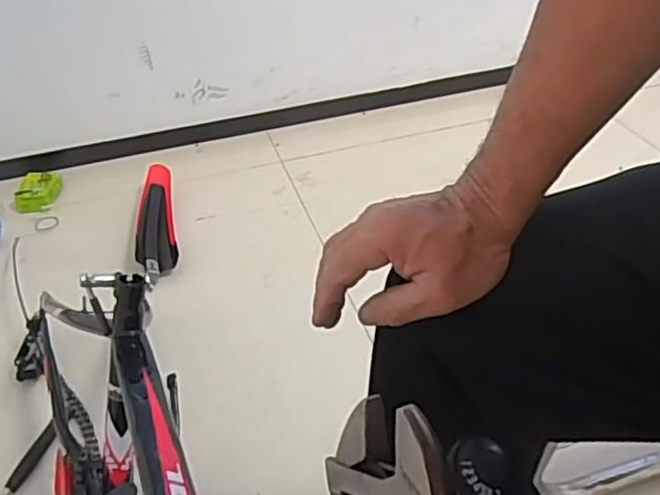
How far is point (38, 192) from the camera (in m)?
1.38
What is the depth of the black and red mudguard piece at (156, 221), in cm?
130.8
